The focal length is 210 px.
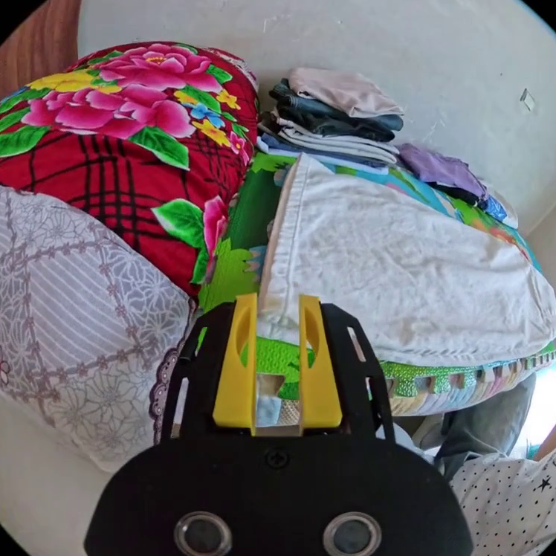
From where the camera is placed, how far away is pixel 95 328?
0.368 feet

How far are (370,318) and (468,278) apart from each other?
1.033 feet

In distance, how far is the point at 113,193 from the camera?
5.83 inches

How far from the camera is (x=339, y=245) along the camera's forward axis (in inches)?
13.30

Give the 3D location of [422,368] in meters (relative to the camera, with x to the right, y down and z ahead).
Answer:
(0.218, 0.132, 0.252)

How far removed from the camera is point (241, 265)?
0.973 feet

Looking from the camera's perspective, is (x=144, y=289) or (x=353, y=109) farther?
(x=353, y=109)

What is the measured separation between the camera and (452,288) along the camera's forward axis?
32.8 cm

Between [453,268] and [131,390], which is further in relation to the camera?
[453,268]

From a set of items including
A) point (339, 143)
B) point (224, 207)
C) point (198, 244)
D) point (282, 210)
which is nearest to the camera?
point (198, 244)

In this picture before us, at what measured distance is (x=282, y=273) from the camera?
0.254 metres

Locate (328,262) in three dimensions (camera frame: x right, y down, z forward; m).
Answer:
(0.075, -0.023, 0.309)

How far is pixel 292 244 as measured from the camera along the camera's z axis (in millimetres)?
305

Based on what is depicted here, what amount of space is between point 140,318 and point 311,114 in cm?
57.5

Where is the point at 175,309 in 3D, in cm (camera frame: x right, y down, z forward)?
(-9.5, 2.8, 17.9)

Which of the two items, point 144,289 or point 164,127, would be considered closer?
point 144,289

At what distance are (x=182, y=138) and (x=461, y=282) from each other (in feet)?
1.870

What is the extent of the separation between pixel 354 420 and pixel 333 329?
0.143 ft

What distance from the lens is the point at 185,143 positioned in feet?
0.797

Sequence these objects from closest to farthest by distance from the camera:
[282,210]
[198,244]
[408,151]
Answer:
[198,244]
[282,210]
[408,151]

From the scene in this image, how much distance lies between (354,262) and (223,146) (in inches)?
11.73

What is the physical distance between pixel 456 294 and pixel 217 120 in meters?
0.578

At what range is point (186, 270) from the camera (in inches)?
7.63
